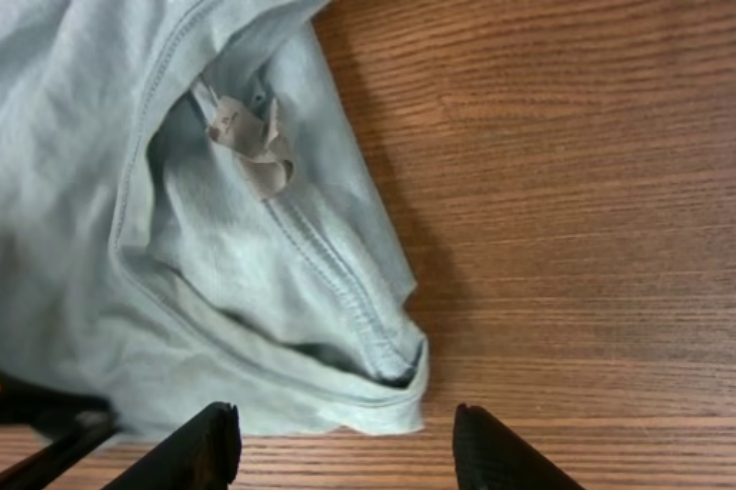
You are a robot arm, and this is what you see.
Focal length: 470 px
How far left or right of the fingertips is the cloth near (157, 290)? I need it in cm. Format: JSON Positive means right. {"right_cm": -8.8}
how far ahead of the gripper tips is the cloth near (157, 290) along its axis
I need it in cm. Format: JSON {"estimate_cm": 11.6}
